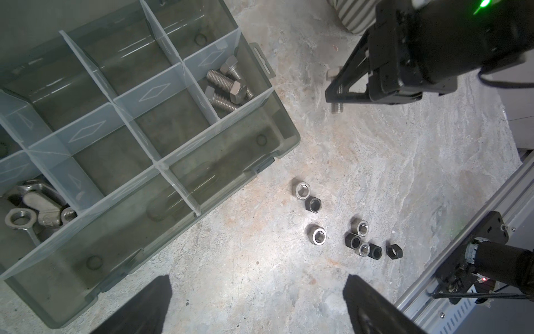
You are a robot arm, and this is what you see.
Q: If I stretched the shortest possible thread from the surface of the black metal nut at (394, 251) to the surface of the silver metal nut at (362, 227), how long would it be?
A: 5.7 cm
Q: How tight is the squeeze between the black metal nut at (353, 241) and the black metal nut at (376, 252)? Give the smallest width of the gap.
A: 2.5 cm
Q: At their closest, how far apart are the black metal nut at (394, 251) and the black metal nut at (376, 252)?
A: 2.2 cm
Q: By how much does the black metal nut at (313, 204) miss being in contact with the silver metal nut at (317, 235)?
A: 1.8 cm
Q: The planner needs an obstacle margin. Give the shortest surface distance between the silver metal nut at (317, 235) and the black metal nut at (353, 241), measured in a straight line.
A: 4.3 cm
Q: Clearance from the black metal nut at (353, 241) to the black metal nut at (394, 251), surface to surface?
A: 6.7 cm
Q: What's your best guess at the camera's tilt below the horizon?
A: 71 deg
